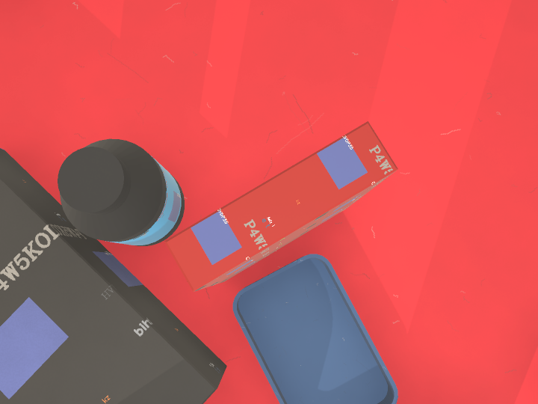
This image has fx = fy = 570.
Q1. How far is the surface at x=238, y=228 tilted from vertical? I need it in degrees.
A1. 90 deg

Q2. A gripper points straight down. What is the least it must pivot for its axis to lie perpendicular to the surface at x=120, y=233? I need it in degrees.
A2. 59 deg

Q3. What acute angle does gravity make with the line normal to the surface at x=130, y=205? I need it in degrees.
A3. 58 deg

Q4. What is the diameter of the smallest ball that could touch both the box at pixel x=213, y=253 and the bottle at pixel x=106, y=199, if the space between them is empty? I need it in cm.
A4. 2.4 centimeters

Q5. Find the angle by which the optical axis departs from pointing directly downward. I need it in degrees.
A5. 7 deg

